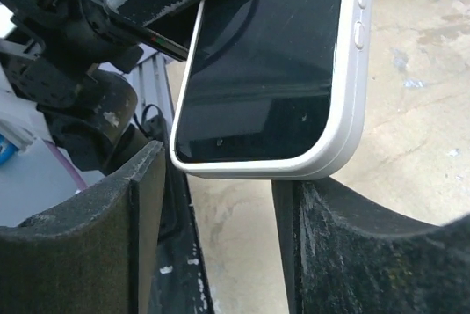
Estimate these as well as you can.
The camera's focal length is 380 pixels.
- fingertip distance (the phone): 48 millimetres
